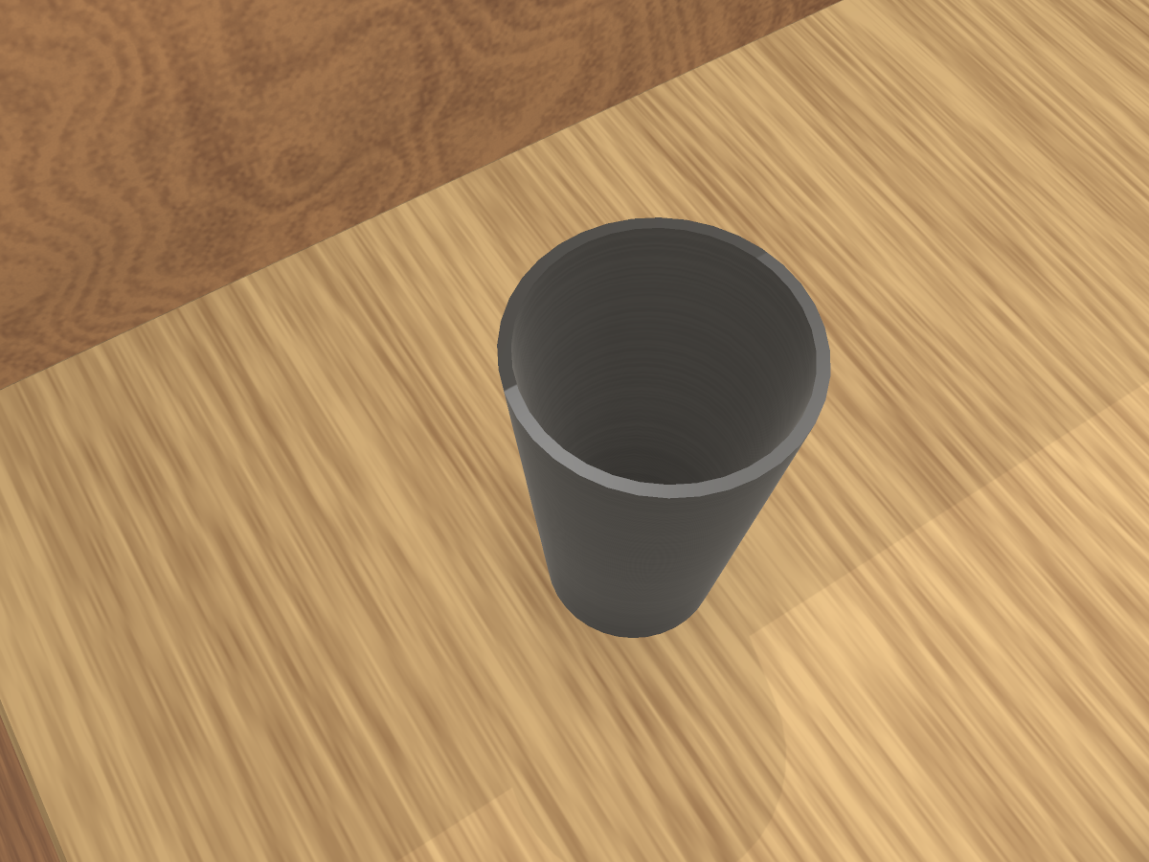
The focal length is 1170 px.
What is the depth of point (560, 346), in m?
0.29
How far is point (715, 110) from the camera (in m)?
0.44
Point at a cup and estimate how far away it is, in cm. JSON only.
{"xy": [655, 402], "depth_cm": 32.1}
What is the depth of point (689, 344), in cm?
29.7
